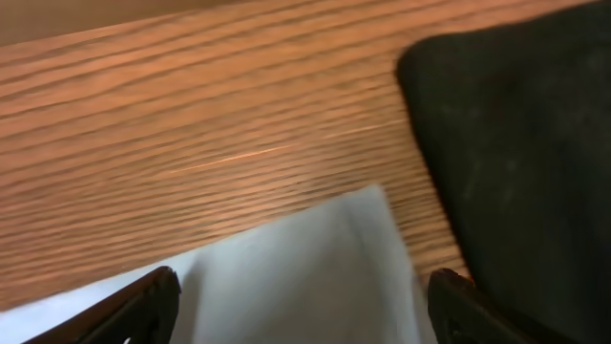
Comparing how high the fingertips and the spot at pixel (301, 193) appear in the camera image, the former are lower.
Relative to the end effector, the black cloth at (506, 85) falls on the right.
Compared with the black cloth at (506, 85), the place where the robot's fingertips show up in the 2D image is lower.
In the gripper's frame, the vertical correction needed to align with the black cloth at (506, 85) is 5.0 centimeters up.
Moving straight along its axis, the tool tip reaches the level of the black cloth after 6.4 centimeters.
